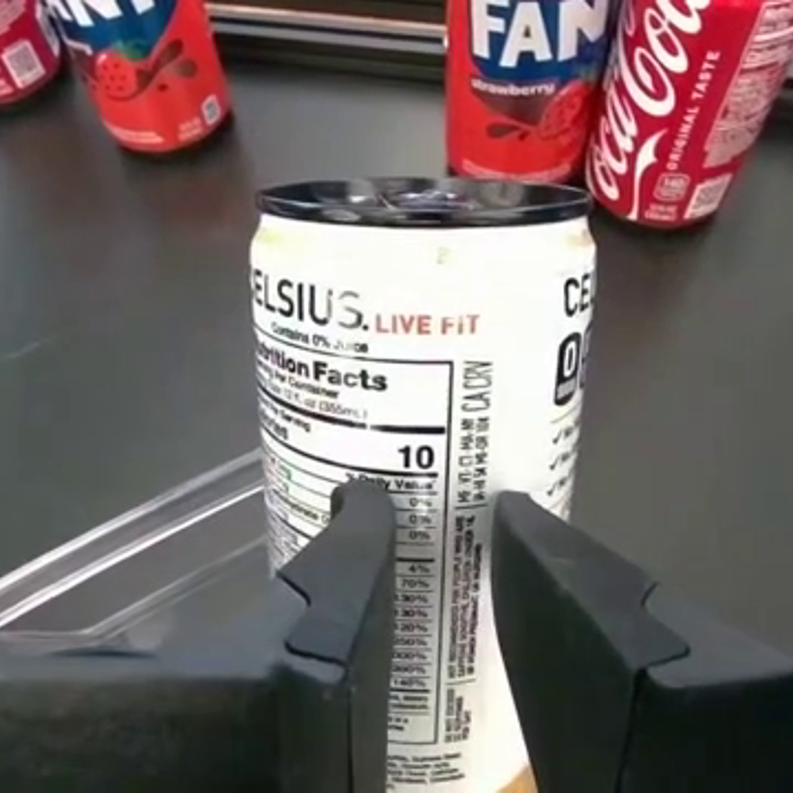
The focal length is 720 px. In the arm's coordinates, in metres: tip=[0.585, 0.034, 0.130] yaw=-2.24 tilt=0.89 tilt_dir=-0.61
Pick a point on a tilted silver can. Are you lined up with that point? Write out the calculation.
Tilted silver can: pixel (424, 377)
Spot straight below the gripper: (443, 528)
Offset right in the image: about -0.002 m
Offset up in the image: about 0.012 m
Image right, in the arm's axes = (cos(yaw), sin(yaw)) = (cos(-2.24), sin(-2.24)) = (-0.620, -0.784)
Image up, in the arm's axes = (-sin(yaw), cos(yaw)) = (0.784, -0.620)
Move = offset right * image right + offset up * image up = -0.002 * (-0.620, -0.784) + 0.012 * (0.784, -0.620) = (0.011, -0.006) m
New position = tip + move = (0.585, 0.034) + (0.011, -0.006) = (0.596, 0.028) m
Distance to move = sqrt(0.011^2 + (-0.006)^2) = 0.013 m
Lined up (within 0.02 m)? 0.013 < 0.02, so yes
